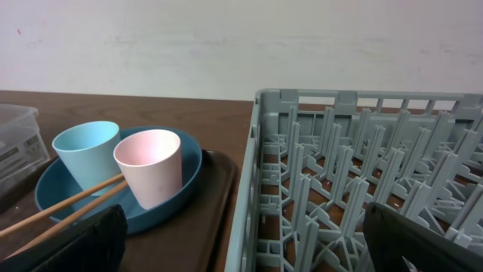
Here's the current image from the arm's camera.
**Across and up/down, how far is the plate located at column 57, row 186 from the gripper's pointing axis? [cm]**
left by 23, down by 12

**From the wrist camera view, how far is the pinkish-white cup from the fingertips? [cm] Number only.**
25

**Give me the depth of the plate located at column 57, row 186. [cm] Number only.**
31

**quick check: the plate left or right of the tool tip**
left

